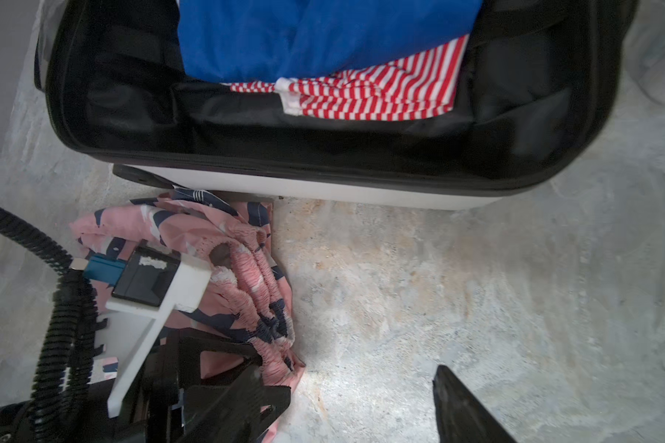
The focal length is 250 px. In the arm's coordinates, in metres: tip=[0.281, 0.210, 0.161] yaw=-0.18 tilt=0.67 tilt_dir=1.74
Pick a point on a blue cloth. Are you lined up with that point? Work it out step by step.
Blue cloth: pixel (247, 40)
Going straight down, the gripper lands at: (381, 319)
Gap right in the image ≈ -0.109 m
Gap up in the image ≈ 0.242 m
Image right, in the arm's axes = (cos(yaw), sin(yaw)) = (cos(-0.18), sin(-0.18)) = (0.984, -0.179)
Image up, in the arm's axes = (-sin(yaw), cos(yaw)) = (0.179, 0.984)
Move = gap right × image right + gap up × image up = -0.109 × (0.984, -0.179) + 0.242 × (0.179, 0.984) = (-0.064, 0.258) m
Target = tip + move = (0.281, 0.210) + (-0.064, 0.258) = (0.217, 0.468) m
Distance to move = √((-0.064)² + 0.258²) = 0.266 m
Lined up (within 0.02 m)? 0.266 ≥ 0.02, so no
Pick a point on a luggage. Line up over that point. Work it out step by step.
Luggage: pixel (186, 133)
Going straight down, the gripper lands at: (381, 319)
Gap right in the image ≈ -0.191 m
Gap up in the image ≈ 0.179 m
Image right, in the arm's axes = (cos(yaw), sin(yaw)) = (cos(-0.18), sin(-0.18)) = (0.984, -0.179)
Image up, in the arm's axes = (-sin(yaw), cos(yaw)) = (0.179, 0.984)
Move = gap right × image right + gap up × image up = -0.191 × (0.984, -0.179) + 0.179 × (0.179, 0.984) = (-0.156, 0.210) m
Target = tip + move = (0.281, 0.210) + (-0.156, 0.210) = (0.125, 0.420) m
Distance to move = √((-0.156)² + 0.210²) = 0.262 m
Lined up already (within 0.02 m)? 0.262 ≥ 0.02, so no
